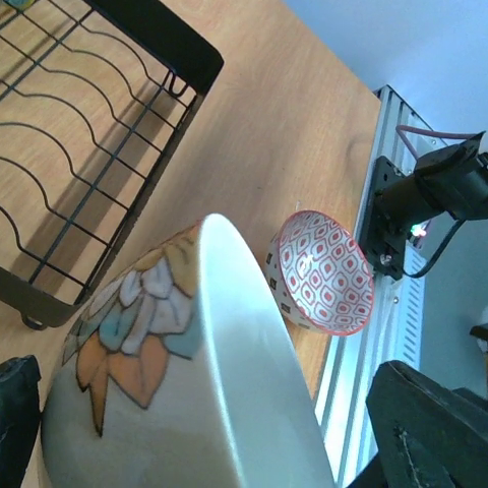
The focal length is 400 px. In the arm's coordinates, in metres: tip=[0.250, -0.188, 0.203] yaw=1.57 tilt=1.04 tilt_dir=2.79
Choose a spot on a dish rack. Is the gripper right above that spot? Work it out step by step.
Dish rack: at (29, 142)
Spot straight below the gripper: (46, 423)
Offset right in the picture: about -0.052 m
Offset up in the picture: about 0.197 m
Picture right, in the arm's axes = (cos(yaw), sin(yaw)) = (cos(1.57), sin(1.57)) = (0.001, 1.000)
Picture up, in the arm's axes = (-sin(yaw), cos(yaw)) = (-1.000, 0.001)
Move = offset right * picture right + offset up * picture up = -0.052 * (0.001, 1.000) + 0.197 * (-1.000, 0.001) = (-0.197, -0.052) m
Target = tip + move = (0.250, -0.188) + (-0.197, -0.052) = (0.053, -0.240) m
Length of the move = sqrt((-0.197)^2 + (-0.052)^2) = 0.204 m
Lined up (within 0.02 m)? 0.204 >= 0.02, so no
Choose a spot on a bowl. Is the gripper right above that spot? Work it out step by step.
Bowl: at (317, 271)
Spot straight below the gripper: (46, 423)
Offset right in the picture: about 0.235 m
Offset up in the picture: about 0.151 m
Picture right, in the arm's axes = (cos(yaw), sin(yaw)) = (cos(1.57), sin(1.57)) = (0.001, 1.000)
Picture up, in the arm's axes = (-sin(yaw), cos(yaw)) = (-1.000, 0.001)
Move = offset right * picture right + offset up * picture up = 0.235 * (0.001, 1.000) + 0.151 * (-1.000, 0.001) = (-0.151, 0.235) m
Target = tip + move = (0.250, -0.188) + (-0.151, 0.235) = (0.099, 0.047) m
Length of the move = sqrt((-0.151)^2 + 0.235^2) = 0.279 m
Lined up (within 0.02 m)? 0.279 >= 0.02, so no
